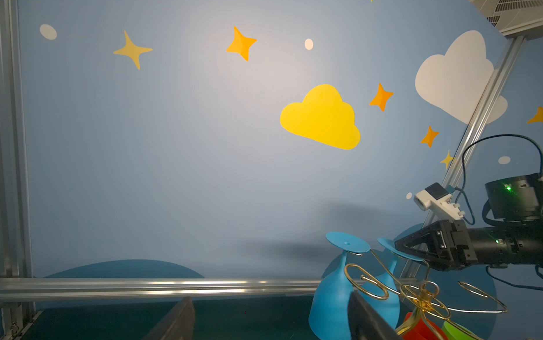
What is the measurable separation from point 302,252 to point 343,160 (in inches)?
11.38

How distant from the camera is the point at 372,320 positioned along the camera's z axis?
0.230ft

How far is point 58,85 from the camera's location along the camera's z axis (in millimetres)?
339

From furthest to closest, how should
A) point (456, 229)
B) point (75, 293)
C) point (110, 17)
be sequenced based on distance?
1. point (75, 293)
2. point (110, 17)
3. point (456, 229)

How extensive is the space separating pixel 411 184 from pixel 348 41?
0.477m

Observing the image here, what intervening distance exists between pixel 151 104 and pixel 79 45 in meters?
0.121

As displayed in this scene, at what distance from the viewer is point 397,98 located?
0.558m

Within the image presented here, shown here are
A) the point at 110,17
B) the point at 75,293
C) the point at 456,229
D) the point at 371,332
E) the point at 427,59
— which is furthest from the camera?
the point at 427,59

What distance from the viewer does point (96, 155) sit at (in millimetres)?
376

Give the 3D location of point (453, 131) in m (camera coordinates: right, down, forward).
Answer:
(0.593, -0.114, 0.655)

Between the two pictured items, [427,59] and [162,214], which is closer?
[162,214]

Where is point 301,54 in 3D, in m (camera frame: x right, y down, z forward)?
(0.067, -0.235, 0.454)

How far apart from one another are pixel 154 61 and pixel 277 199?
381 mm

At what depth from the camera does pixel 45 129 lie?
344 millimetres

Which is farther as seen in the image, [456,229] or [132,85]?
[132,85]

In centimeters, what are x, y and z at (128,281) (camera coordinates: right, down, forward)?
(-32.4, 23.6, 42.2)

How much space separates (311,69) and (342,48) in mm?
88

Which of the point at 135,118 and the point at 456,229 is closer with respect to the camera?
the point at 456,229

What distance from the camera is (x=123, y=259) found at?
0.435 m

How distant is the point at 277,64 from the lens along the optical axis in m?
0.444

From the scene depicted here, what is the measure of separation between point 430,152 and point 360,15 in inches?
17.87

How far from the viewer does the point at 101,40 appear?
345 mm

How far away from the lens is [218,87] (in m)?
0.418
